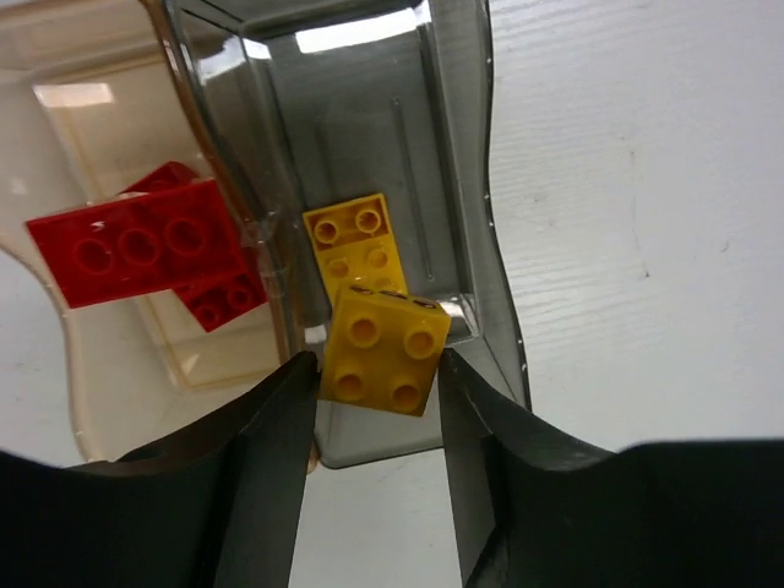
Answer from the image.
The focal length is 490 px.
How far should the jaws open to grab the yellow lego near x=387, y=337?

around 3.2 cm

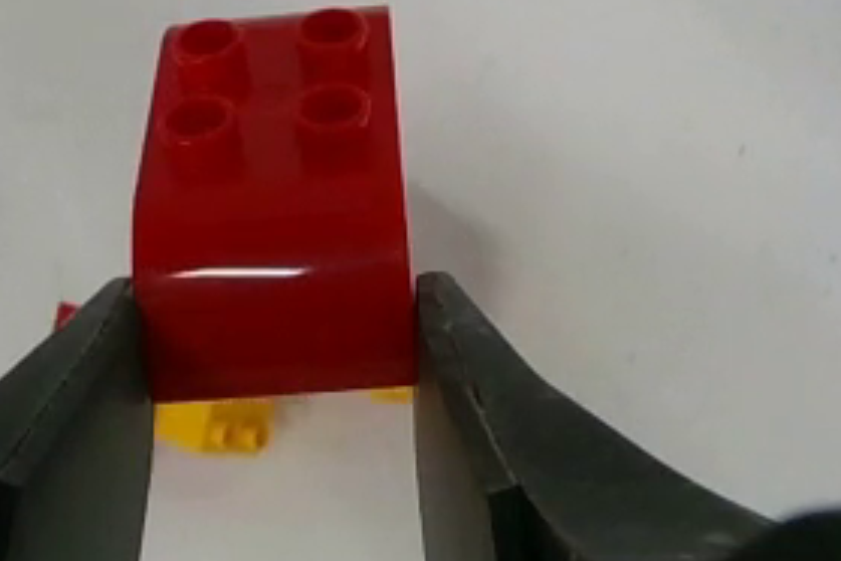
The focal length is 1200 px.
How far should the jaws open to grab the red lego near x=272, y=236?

around 3.0 cm

